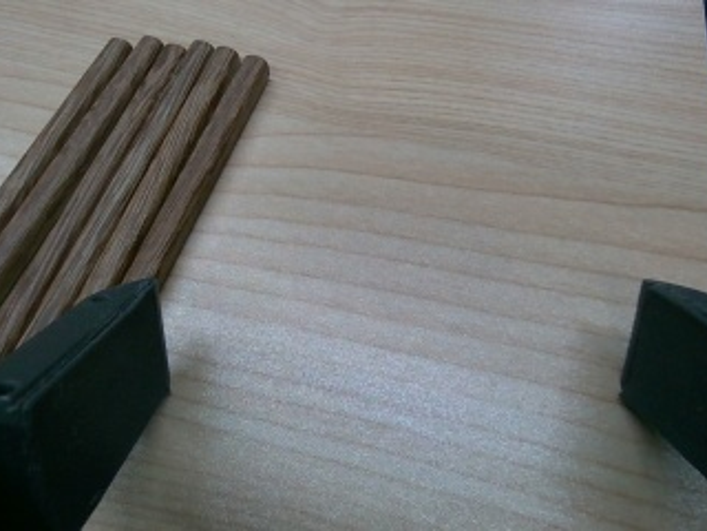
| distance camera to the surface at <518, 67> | 13.8 centimetres. |
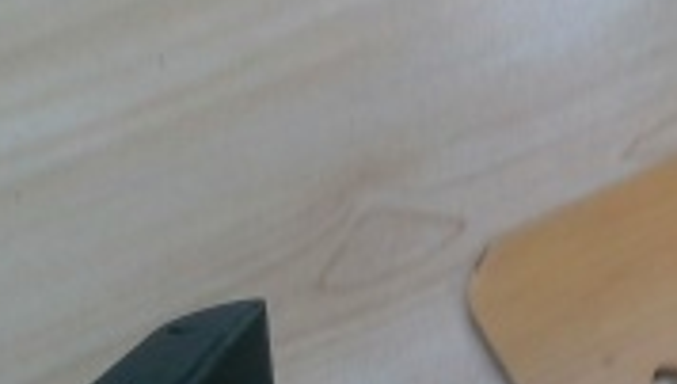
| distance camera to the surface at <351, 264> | 16.4 centimetres. |
